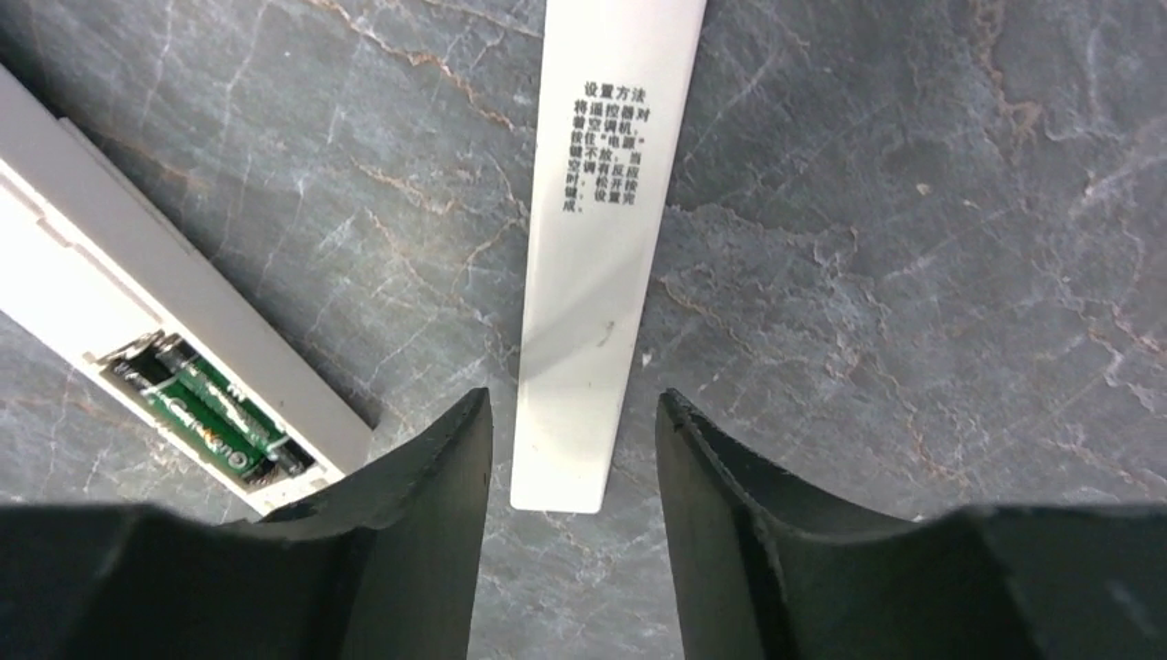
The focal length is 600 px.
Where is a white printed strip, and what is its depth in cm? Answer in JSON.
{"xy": [618, 41], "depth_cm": 11.1}
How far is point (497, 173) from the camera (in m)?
0.129
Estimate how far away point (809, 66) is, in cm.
11.8
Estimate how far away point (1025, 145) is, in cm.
12.7
